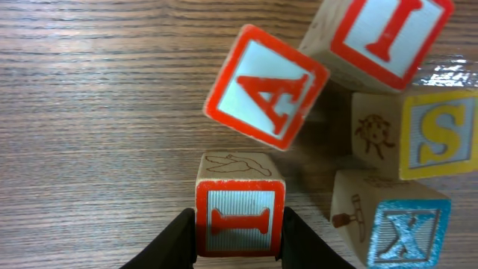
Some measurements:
The gap between the jaw tips and the red drawing near column 374, row 129 is about 6.4cm.
Aligning the TCP with the red-lettered cube near column 271, row 81 requires a shift to the right.
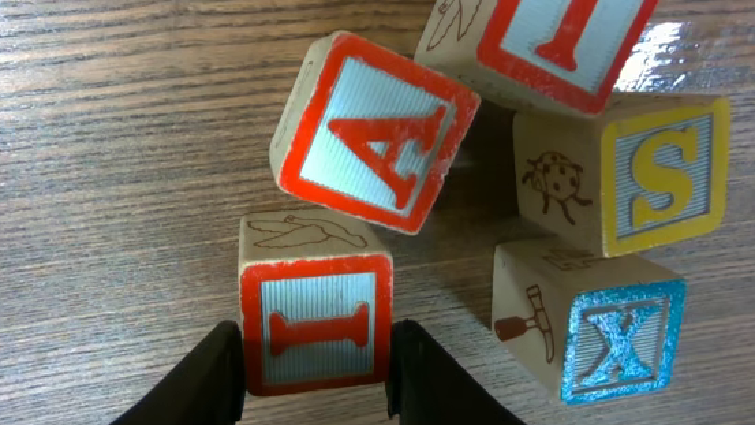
The gap between the jaw tips and the red drawing near column 298, row 334 is about 0.9cm.
Aligning the TCP with the red-lettered cube near column 546, row 2 requires a shift to the right.
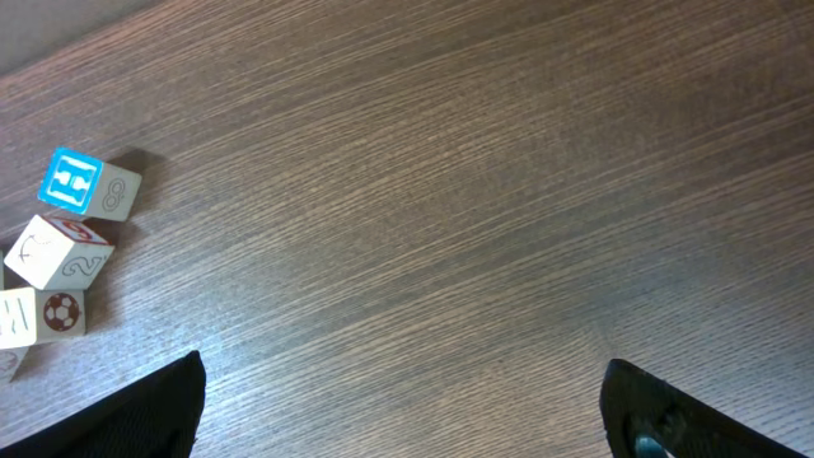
The gap between the jaw tips and the cube near column 89, row 186 is about 21.3cm.
Aligning the TCP with the baseball block near column 41, row 313 requires a shift to the left.
